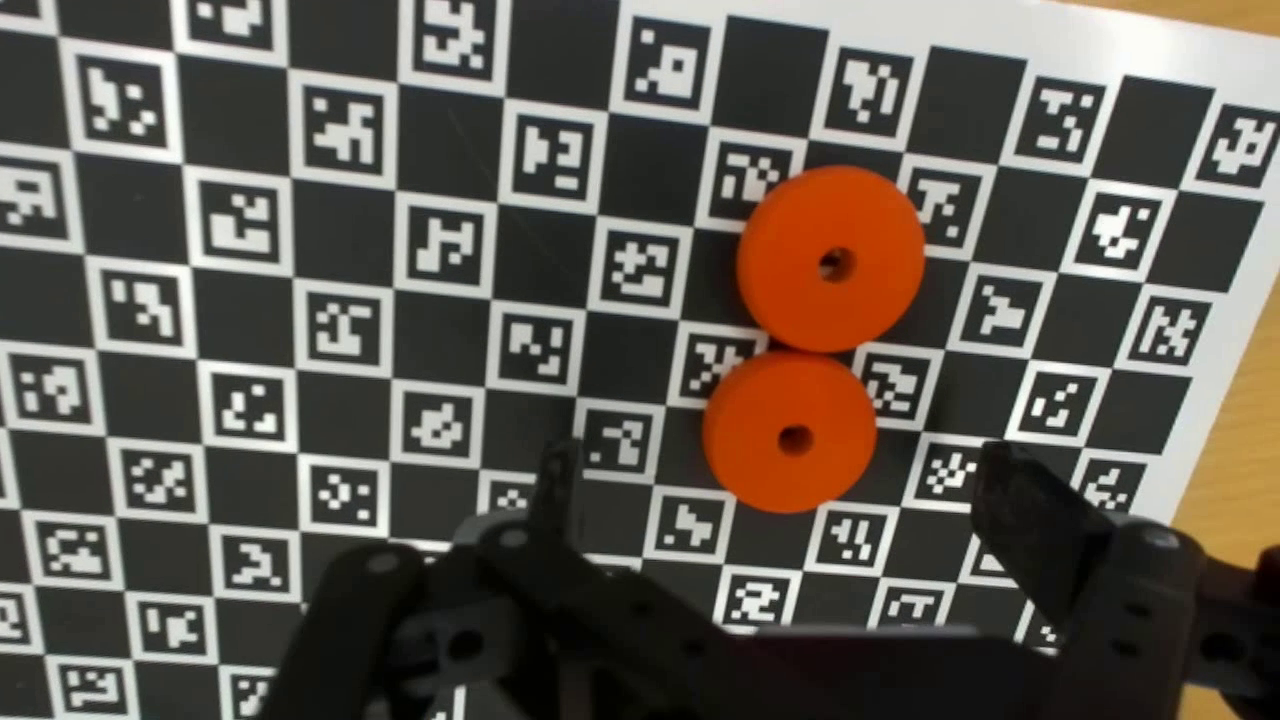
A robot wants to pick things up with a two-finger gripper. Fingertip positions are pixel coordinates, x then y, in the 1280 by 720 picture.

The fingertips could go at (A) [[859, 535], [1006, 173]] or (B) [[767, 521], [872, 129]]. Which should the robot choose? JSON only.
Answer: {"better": "B", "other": "slips"}

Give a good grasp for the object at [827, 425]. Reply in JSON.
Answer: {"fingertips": [[677, 328], [923, 352]]}

